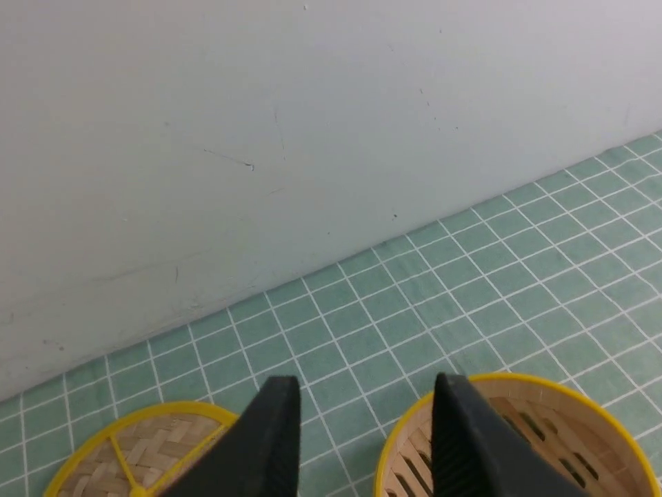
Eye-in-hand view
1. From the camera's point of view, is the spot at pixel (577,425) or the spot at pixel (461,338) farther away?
The spot at pixel (461,338).
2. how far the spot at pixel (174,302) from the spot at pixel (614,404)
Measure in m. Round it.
About 0.48 meters.
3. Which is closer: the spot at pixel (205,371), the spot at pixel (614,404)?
The spot at pixel (614,404).
